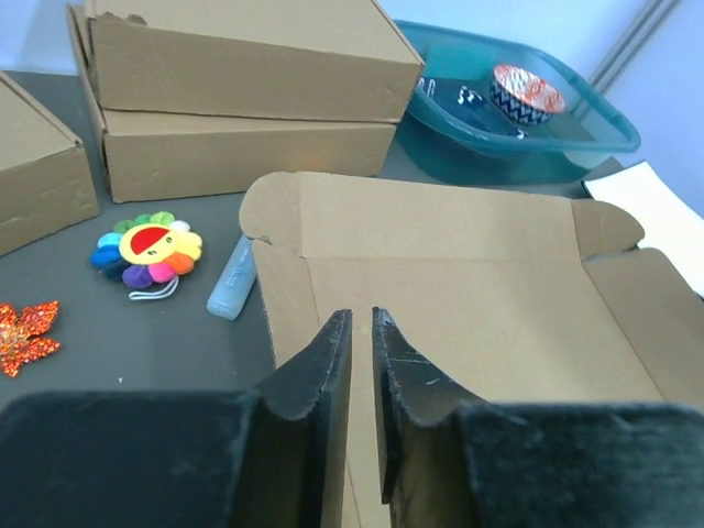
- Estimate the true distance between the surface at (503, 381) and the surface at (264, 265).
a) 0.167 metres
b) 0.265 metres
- a
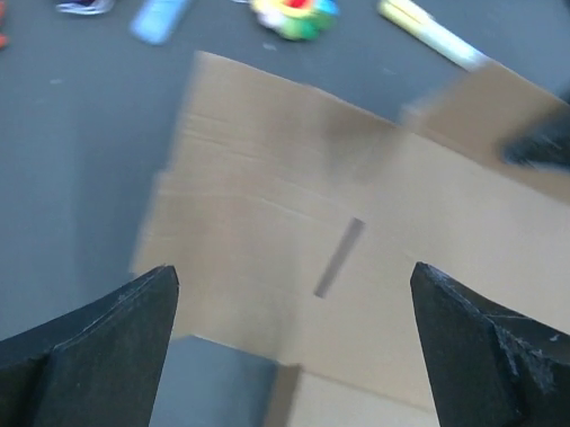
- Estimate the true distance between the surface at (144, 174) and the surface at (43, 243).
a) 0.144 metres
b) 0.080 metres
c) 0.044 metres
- b
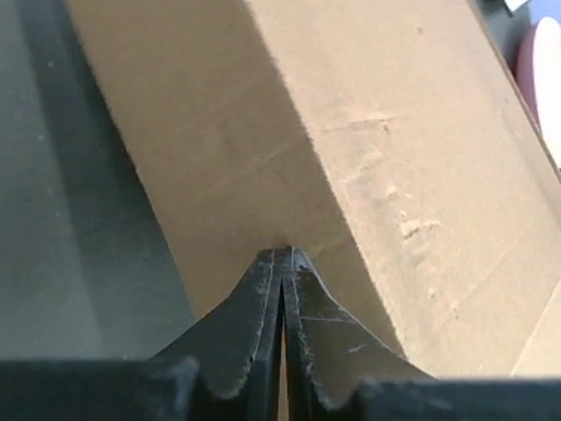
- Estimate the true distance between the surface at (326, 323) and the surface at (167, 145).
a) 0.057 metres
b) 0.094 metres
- b
